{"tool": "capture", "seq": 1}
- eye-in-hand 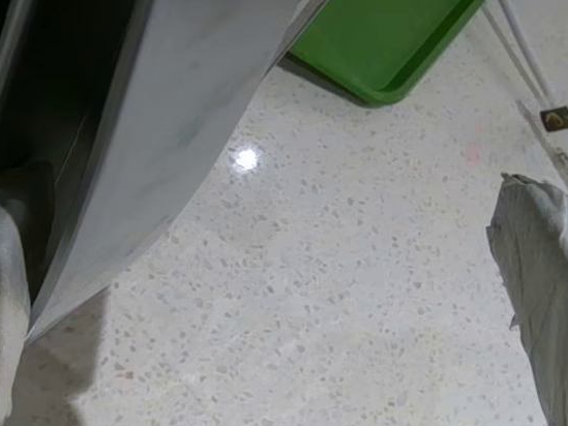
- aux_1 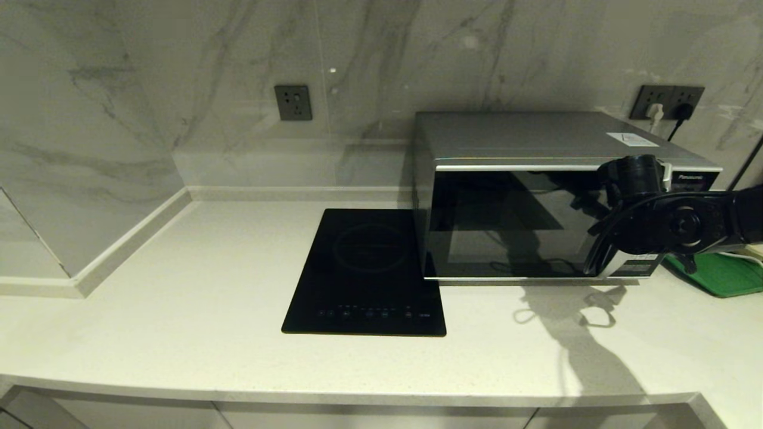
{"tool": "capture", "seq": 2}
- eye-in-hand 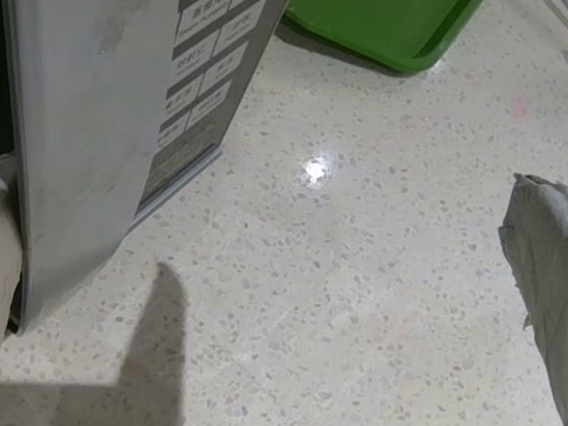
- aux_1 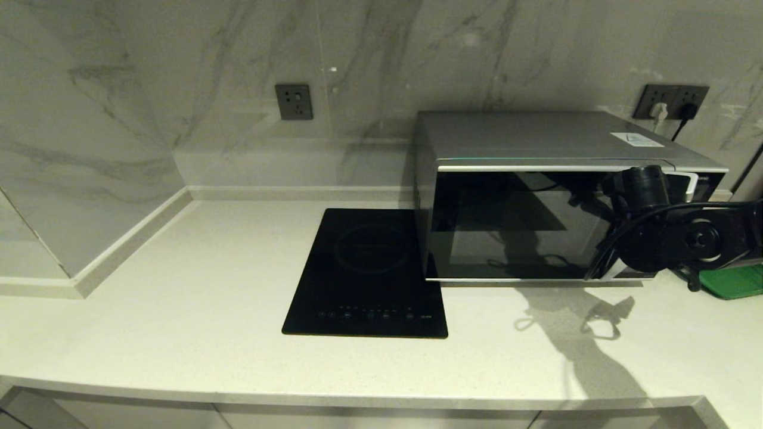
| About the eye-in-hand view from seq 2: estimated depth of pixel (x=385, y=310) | 32 centimetres |
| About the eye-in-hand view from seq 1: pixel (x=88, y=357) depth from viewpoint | 26 centimetres |
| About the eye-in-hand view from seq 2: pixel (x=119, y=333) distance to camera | 27 centimetres |
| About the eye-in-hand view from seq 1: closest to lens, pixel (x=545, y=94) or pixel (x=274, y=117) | pixel (x=274, y=117) |
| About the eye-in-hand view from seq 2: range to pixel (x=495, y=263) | 36 centimetres |
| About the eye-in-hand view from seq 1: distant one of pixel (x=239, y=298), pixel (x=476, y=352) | pixel (x=476, y=352) |
